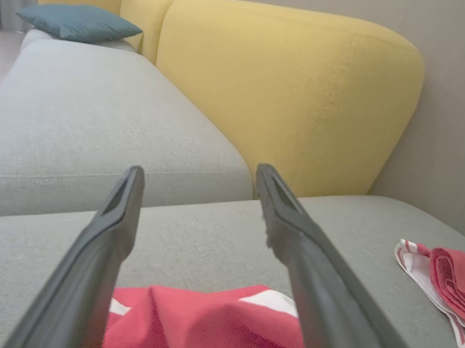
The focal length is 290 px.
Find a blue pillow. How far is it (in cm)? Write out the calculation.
Location: (76, 23)
Endpoints: (30, 23), (131, 23)
Apparent span = 131 − 30 = 101 px
Real span ≈ 50.7 cm
Distance from the camera = focal length × real span ÷ apparent span = 290 × 50.7 ÷ 101 = 145.6 cm
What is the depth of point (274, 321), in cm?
13.9
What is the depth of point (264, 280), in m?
0.298
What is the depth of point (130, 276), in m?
0.273
